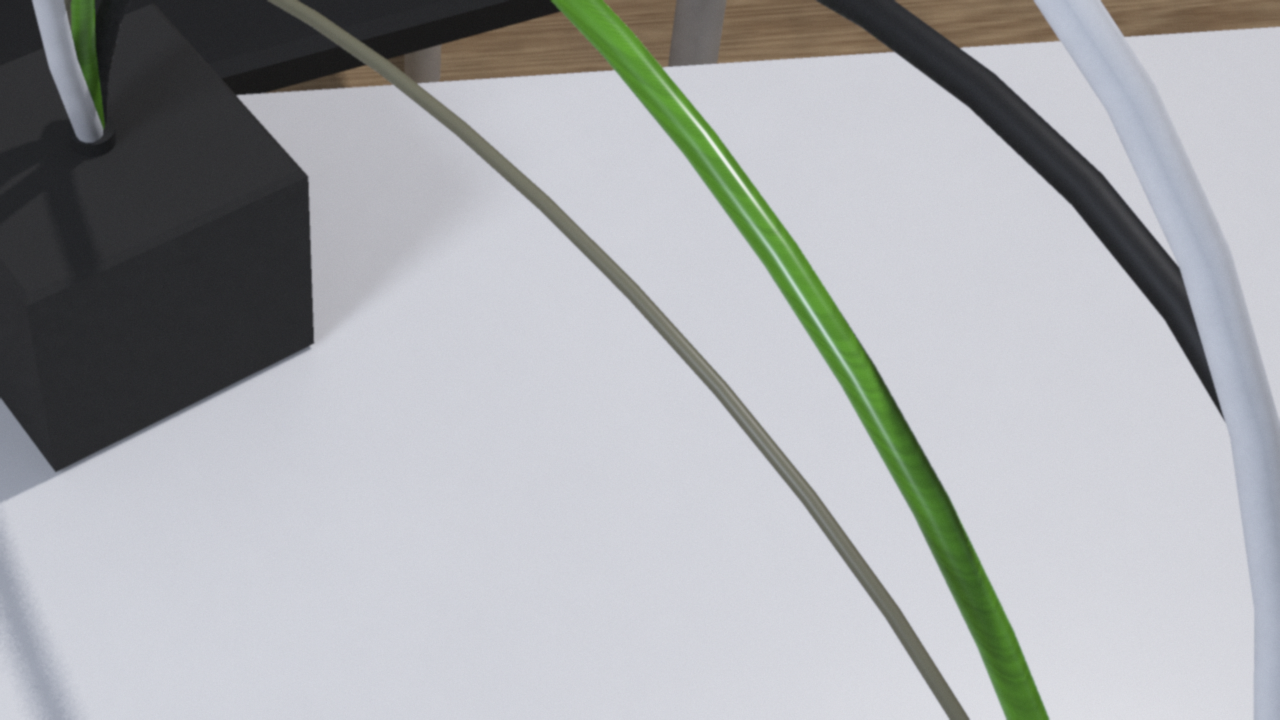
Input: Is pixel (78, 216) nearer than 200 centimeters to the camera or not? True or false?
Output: True
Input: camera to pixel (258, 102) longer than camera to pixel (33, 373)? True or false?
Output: True
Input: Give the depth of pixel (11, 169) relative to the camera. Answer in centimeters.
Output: About 66.3 centimeters from the camera.
